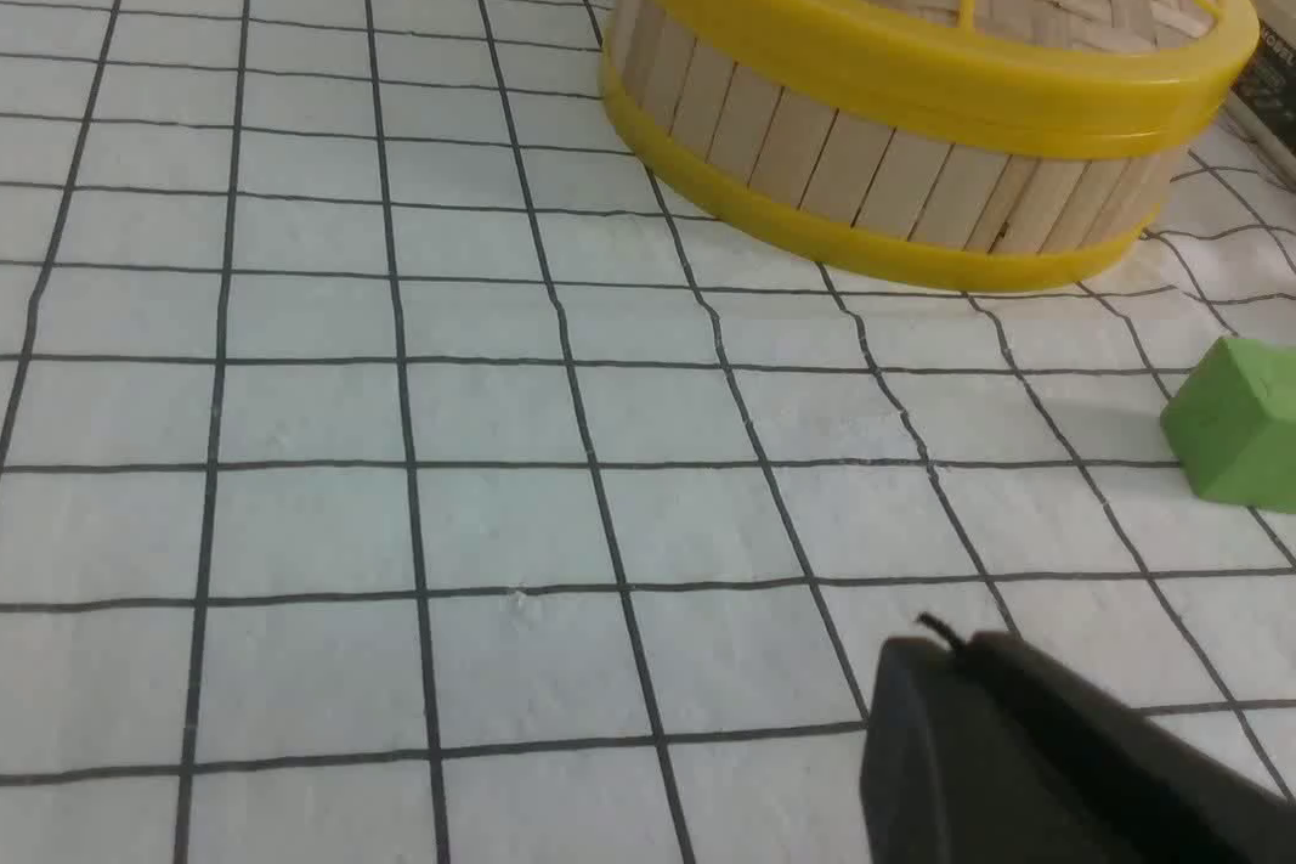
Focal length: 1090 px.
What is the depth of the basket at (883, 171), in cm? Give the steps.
True size: about 18.9 cm
Edge pixels: (623, 140), (1194, 140)
Size in the image = 1194 - 623 = 571 px
Depth = focal length * true size / size in the image = 1090 * 18.9 / 571 = 36.1 cm
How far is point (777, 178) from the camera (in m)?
0.366
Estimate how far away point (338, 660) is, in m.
0.236
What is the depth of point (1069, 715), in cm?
9.7
